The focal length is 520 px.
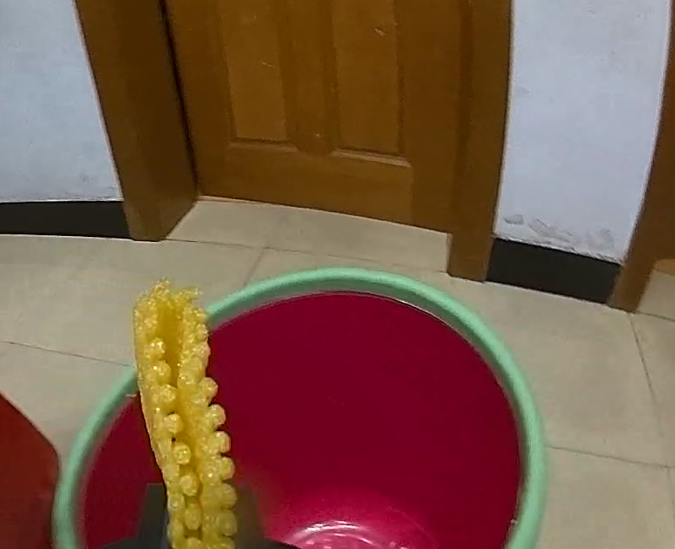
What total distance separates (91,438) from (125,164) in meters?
1.198

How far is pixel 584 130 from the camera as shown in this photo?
1.024m

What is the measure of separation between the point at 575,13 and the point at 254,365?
995 millimetres

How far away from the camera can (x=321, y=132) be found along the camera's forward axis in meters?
1.424

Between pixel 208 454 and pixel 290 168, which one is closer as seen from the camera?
pixel 208 454

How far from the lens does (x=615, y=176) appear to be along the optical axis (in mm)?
1062

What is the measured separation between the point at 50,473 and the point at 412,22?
1223 mm

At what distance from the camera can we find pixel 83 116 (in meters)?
1.242

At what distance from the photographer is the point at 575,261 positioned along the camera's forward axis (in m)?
1.198

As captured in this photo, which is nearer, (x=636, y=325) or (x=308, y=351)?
(x=308, y=351)

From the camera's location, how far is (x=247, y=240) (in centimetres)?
141.5

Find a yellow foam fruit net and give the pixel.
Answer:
[188,435]

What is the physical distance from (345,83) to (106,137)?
64.2 cm

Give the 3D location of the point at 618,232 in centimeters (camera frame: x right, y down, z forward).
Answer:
(69.4, -13.0, 113.5)

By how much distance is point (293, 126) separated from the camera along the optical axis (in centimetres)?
143.2

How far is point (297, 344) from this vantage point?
34.1 cm

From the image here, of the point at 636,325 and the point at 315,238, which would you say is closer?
the point at 636,325

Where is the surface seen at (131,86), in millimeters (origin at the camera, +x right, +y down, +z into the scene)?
(-497, -508, 1214)
